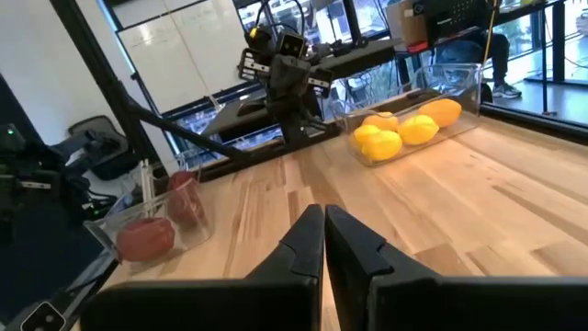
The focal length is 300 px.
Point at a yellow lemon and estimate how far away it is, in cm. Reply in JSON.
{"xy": [417, 130], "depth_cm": 53.2}
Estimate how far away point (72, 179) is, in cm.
73.4
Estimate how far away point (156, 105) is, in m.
3.160
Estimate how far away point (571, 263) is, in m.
0.252
